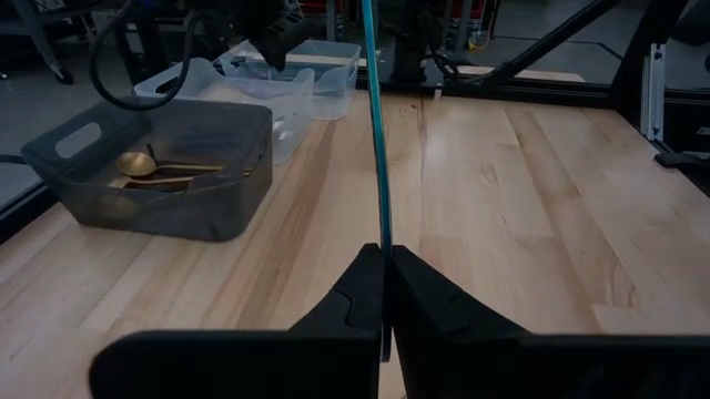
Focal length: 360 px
### What's the z-distance of the surface at <71, 323> from the camera (centimetres)?
26.8 cm

### Of the surface at <652, 104> and the surface at <150, 367>, which has the smaller depth?
The surface at <150, 367>

### Guess how far the surface at <416, 154> is from the lens. [centimetres]
48.1 cm

### What is the distance between the camera and the surface at <296, 174> (centimetres)?
43.4 cm

### how about the surface at <472, 27>, is it farther than 600 cm from the camera
Answer yes or no.
No

### Depth estimate for the surface at <317, 191>, please. [centimetres]
40.9 cm

